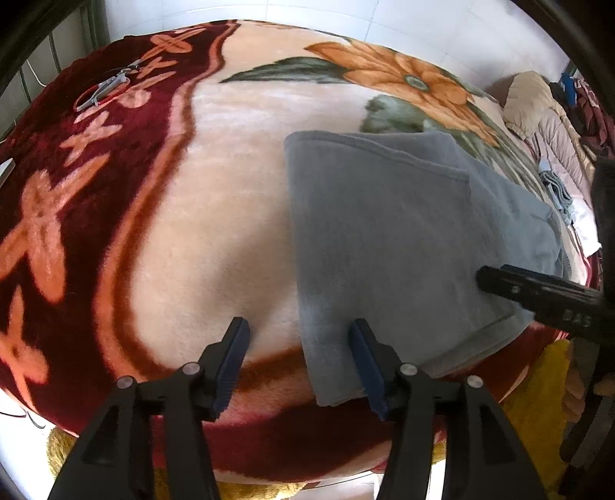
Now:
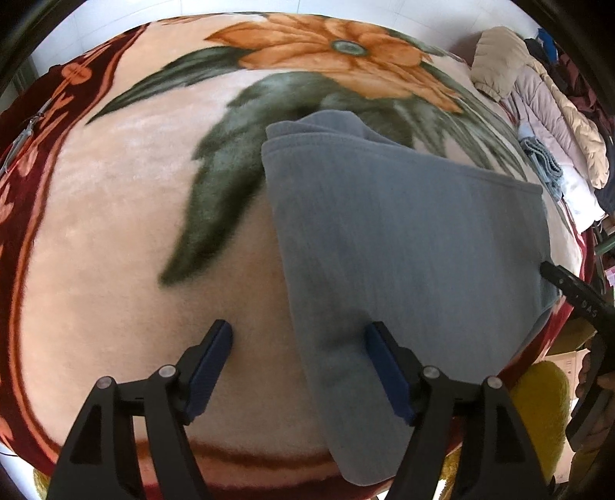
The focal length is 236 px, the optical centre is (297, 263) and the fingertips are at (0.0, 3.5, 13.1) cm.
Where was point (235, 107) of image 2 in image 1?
[371, 111]
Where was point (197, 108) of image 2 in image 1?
[343, 103]
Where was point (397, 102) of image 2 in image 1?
[462, 133]
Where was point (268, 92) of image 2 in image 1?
[388, 107]
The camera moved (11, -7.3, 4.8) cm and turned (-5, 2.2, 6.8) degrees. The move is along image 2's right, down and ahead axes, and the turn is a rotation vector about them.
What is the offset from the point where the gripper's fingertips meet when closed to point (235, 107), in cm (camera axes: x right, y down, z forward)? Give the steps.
Match in image 1: (371, 111)
Lens distortion: too large to triangulate
Depth by eye ~ 16.7 cm
Right of the camera ~ -5.4 cm
Down from the camera ~ -13.5 cm
From the fingertips = (right, down, depth) - fingertips = (-5.4, -13.5, 16.7) - (0.0, 3.5, 13.1) = (-5.4, -17.0, 3.6) cm
Between the fingers? no
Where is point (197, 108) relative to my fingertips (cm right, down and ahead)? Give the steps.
Match in image 1: (343, 103)
Lens distortion: too large to triangulate
Depth by eye ~ 16.5 cm
Right of the camera ~ -9.0 cm
Down from the camera ~ -14.0 cm
From the fingertips = (right, down, depth) - fingertips = (-9.0, -14.0, 16.5) - (0.0, 3.5, 13.1) = (-9.0, -17.5, 3.4) cm
Between the fingers? no
